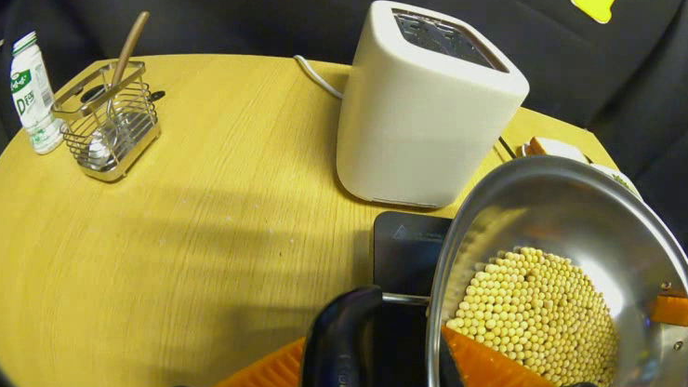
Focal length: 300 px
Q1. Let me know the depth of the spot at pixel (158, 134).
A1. 11.7 inches

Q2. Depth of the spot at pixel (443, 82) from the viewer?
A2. 6.5 inches

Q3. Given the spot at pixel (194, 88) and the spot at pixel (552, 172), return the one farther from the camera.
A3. the spot at pixel (194, 88)

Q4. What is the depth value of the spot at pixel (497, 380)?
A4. 2.9 inches

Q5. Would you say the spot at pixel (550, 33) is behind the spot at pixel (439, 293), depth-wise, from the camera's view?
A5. yes

